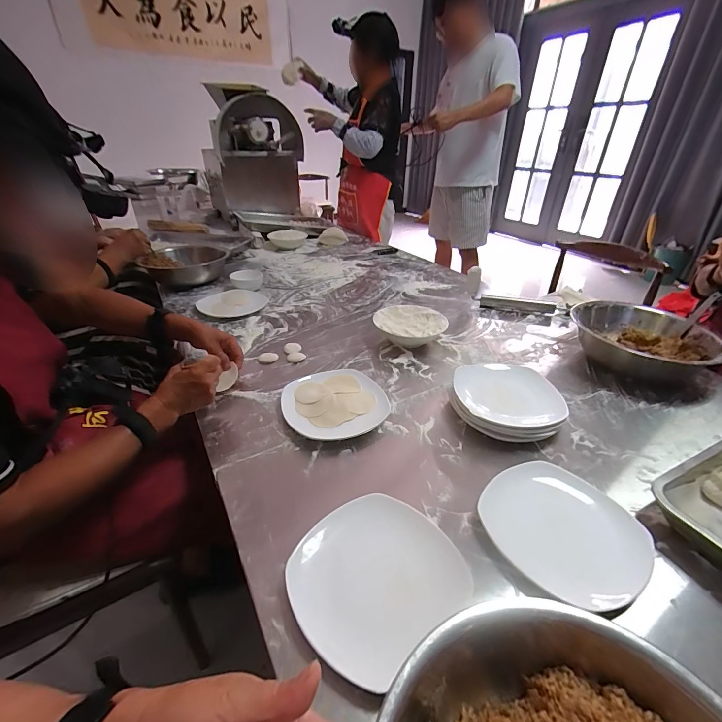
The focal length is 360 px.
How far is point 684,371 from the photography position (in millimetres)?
730

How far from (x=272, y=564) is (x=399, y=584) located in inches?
5.82

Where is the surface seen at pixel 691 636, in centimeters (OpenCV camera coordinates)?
(33.2, 27.6, 36.3)

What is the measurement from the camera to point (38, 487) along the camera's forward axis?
1.350 feet

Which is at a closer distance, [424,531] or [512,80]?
[424,531]

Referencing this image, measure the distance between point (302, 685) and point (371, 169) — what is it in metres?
1.785

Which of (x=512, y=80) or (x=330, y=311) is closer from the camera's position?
(x=330, y=311)

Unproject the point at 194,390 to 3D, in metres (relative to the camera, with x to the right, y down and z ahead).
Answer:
(-0.259, 0.047, 0.564)

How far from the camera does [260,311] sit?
0.977 meters

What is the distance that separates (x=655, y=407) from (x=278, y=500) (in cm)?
68.6

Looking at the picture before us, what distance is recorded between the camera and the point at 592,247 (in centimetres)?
129.7

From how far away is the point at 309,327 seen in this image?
92.1 centimetres

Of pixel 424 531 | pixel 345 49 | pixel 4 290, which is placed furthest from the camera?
pixel 345 49

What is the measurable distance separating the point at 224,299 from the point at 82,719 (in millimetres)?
928

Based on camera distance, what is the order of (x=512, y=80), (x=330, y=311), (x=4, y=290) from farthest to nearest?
(x=512, y=80) → (x=330, y=311) → (x=4, y=290)

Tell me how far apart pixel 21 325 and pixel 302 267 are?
0.941 m

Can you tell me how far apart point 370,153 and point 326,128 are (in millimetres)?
212

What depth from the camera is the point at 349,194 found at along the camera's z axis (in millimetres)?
1716

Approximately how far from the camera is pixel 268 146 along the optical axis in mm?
1746

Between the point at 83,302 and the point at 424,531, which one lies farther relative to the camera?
the point at 83,302

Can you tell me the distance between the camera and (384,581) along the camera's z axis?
0.391 meters

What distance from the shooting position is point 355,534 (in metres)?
0.433

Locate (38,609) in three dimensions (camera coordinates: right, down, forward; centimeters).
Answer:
(-45.5, 35.1, 50.9)
